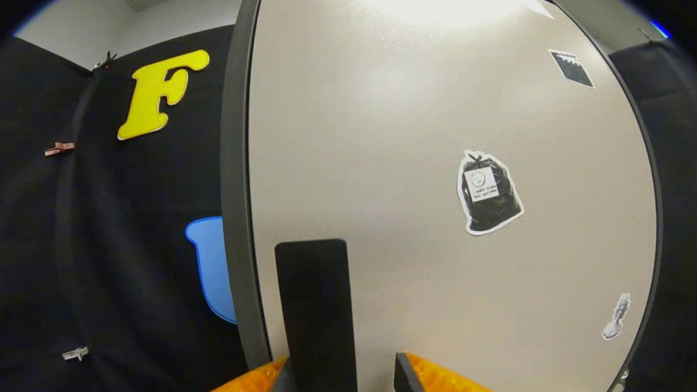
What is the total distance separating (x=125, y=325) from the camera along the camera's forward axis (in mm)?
518

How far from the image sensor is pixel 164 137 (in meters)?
0.632

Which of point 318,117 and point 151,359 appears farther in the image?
point 151,359

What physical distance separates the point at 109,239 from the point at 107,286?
5.99 inches

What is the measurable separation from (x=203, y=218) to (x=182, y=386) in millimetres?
560

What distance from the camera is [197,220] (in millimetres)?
613

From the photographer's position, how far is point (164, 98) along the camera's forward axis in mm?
650

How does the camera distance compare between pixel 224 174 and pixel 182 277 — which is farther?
pixel 182 277

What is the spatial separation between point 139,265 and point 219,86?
0.584 m

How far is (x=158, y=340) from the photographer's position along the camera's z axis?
532 mm

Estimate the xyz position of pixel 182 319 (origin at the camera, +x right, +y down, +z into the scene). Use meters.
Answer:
(-0.422, 0.337, 0.558)

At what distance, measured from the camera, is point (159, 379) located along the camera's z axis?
0.504 m

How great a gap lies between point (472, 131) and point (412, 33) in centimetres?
9.7

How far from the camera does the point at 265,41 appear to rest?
0.551 feet

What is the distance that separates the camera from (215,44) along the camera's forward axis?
2.293 ft

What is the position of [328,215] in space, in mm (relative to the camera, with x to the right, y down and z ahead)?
(-10, 11, 144)
